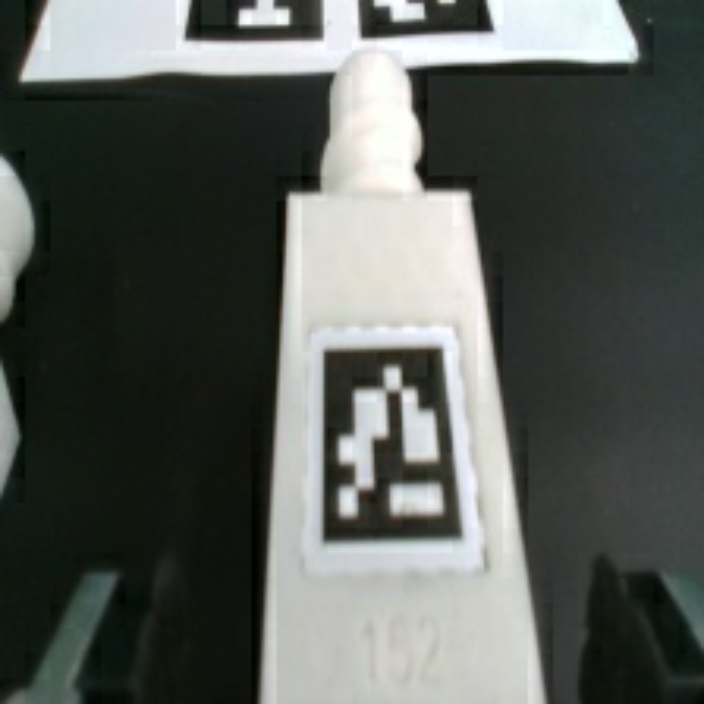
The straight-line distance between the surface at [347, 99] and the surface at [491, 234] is 5.0 cm.
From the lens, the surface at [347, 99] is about 11.3 cm away.
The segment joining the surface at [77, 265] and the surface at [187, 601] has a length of 6.7 cm.
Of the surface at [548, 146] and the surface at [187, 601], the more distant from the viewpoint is the surface at [548, 146].
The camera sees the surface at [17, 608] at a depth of 9.9 cm.
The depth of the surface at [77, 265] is 13.3 cm.
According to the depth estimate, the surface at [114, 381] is 12.0 cm from the camera.
